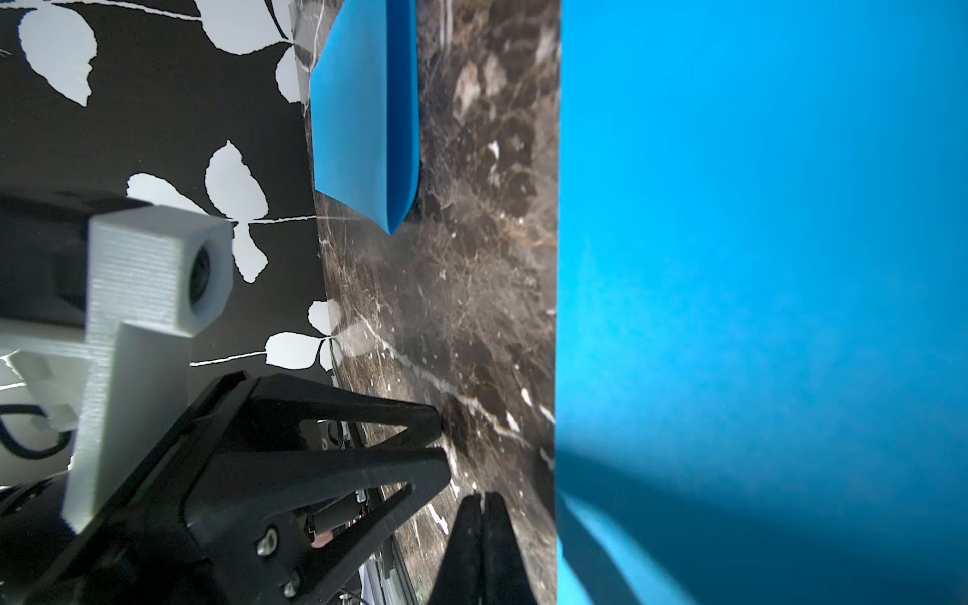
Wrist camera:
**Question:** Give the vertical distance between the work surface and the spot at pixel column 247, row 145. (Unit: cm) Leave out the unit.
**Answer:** 7.2

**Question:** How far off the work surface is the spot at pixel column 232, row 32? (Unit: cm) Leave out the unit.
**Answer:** 6.4

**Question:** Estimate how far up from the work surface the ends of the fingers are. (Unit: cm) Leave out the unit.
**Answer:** 1.7

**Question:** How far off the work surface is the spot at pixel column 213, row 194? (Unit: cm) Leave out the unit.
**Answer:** 12.6

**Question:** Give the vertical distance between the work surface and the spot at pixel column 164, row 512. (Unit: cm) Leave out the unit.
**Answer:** 9.3

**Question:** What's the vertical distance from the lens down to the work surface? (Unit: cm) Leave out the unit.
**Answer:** 5.4

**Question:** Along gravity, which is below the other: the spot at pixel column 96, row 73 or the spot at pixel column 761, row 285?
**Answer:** spot at pixel column 761, row 285

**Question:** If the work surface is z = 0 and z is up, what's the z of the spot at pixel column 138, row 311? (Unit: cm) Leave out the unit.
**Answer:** 8.8

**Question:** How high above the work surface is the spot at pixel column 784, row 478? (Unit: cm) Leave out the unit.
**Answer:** 0.0

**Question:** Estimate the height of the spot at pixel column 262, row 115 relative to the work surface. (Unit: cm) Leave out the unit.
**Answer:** 4.6

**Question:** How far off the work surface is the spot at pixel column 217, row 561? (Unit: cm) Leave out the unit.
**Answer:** 8.4

